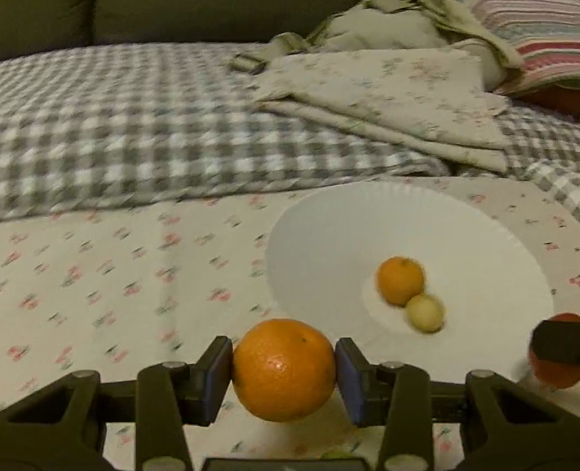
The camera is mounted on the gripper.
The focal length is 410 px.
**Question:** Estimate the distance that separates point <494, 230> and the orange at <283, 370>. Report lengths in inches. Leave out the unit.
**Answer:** 10.1

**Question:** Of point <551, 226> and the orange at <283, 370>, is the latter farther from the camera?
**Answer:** No

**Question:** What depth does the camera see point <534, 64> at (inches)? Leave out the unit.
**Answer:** 20.2

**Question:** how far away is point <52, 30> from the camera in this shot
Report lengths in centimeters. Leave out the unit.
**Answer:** 68.7

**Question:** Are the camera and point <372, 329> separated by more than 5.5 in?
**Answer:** Yes

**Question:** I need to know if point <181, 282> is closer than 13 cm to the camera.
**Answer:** No

